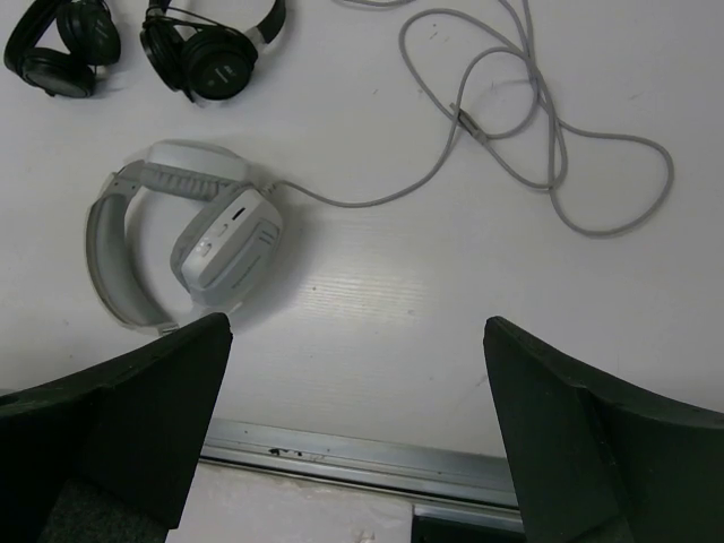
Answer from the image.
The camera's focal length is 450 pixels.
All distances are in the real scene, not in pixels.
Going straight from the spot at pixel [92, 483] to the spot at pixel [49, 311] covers 21.8 inches.
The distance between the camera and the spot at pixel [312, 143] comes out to 18.3 inches.
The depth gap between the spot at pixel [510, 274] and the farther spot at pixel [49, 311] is 4.9 inches.
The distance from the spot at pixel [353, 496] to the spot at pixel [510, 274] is 9.6 inches.
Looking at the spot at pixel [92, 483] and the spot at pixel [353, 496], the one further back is the spot at pixel [353, 496].
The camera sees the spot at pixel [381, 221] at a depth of 17.0 inches.
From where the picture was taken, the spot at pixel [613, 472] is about 2.8 inches away.
